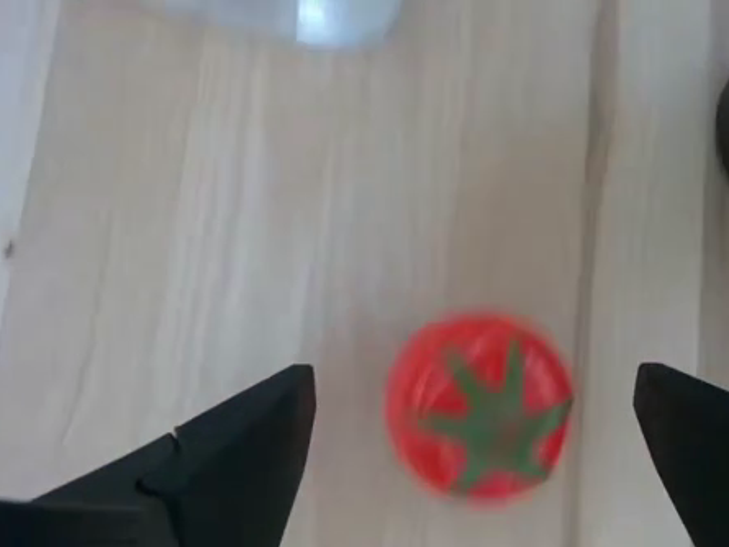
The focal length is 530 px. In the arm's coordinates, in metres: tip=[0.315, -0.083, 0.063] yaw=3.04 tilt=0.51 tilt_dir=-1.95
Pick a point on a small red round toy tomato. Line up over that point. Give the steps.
Small red round toy tomato: at (480, 387)
Where the gripper would land: (457, 389)
Error right in the picture ≈ 0.006 m
Error up in the picture ≈ 0.001 m
Picture right, in the arm's axes = (cos(yaw), sin(yaw)) = (cos(3.04), sin(3.04)) = (-0.995, 0.101)
Picture up, in the arm's axes = (-sin(yaw), cos(yaw)) = (-0.101, -0.995)
Move = error right × picture right + error up × picture up = 0.006 × (-0.995, 0.101) + 0.001 × (-0.101, -0.995) = (-0.006, 0.000) m
Goal = tip + move = (0.315, -0.083) + (-0.006, 0.000) = (0.309, -0.083) m
Length of the move = √((-0.006)² + 0.000²) = 0.006 m
Already lined up (within 0.02 m)? 0.006 < 0.02, so yes
